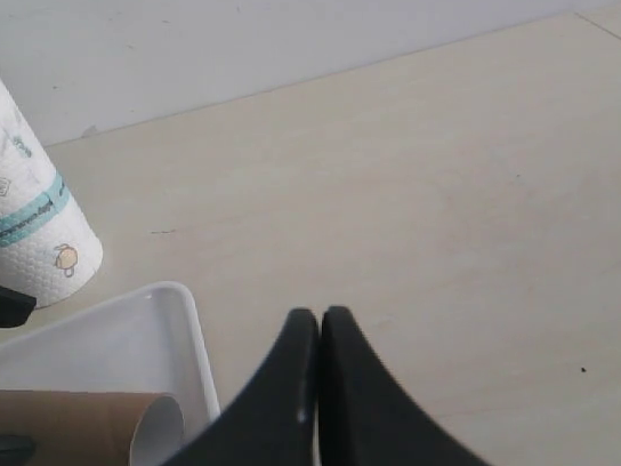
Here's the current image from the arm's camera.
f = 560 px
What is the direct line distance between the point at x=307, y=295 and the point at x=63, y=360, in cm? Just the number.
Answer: 16.6
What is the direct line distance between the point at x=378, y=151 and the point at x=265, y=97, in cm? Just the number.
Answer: 20.5
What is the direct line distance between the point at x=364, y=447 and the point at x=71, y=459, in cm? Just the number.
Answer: 23.6
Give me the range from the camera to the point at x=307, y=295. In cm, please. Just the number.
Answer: 38.0
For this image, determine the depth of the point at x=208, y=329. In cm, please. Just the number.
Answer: 37.7
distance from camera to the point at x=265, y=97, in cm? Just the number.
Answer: 65.1
